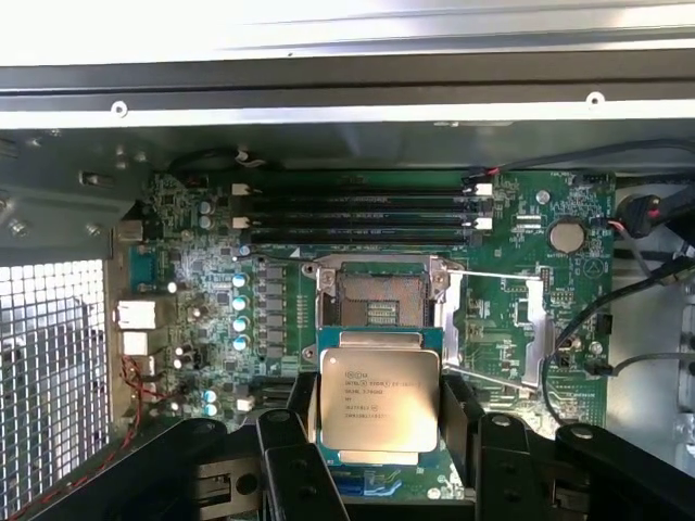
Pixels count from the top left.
[request] How far is the cpu at (378, 401) located from the socket at (380, 297)? Give it in m. Round it. Answer in a sentence.
[reply] The estimated distance from the socket at (380, 297) to the cpu at (378, 401) is 0.13 m.
[request] Next: the cpu at (378, 401) or the socket at (380, 297), which is closer to the camera? Answer in a sentence.
[reply] Between the cpu at (378, 401) and the socket at (380, 297), the one closer to the camera is the cpu.
[request] Can you tell how far point (209, 372) is from the camera? Give it in m. Round it. Answer in a sentence.
[reply] Along the camera's viewing axis, point (209, 372) is 0.29 m out.
